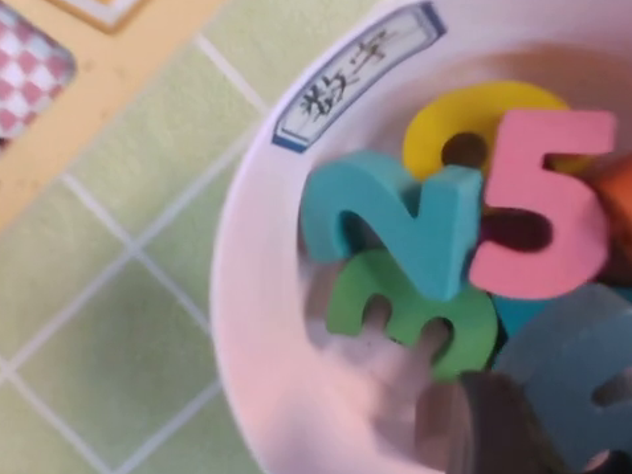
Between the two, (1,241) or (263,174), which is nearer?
(263,174)

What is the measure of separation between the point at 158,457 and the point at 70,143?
0.085m

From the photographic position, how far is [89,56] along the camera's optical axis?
0.202m

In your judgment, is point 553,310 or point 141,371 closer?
point 553,310

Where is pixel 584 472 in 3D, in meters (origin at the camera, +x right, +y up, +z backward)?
(0.043, -0.038, -0.130)

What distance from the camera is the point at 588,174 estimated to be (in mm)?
169

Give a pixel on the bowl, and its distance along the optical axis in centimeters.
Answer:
[247,285], 16.9 centimeters

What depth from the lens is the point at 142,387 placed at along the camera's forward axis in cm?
21.2

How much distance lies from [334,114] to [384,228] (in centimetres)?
2.7

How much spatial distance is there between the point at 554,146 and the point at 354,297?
0.056 m

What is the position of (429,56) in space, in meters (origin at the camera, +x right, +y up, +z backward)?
(0.023, 0.037, -0.167)

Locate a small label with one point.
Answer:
(358, 73)

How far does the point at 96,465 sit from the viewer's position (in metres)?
0.217

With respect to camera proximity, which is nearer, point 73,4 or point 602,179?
point 602,179

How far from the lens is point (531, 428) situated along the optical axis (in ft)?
0.309

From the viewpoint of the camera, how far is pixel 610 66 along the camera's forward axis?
170 millimetres

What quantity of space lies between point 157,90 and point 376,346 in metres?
0.084

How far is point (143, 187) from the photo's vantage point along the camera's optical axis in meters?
0.206

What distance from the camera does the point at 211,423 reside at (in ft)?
0.691
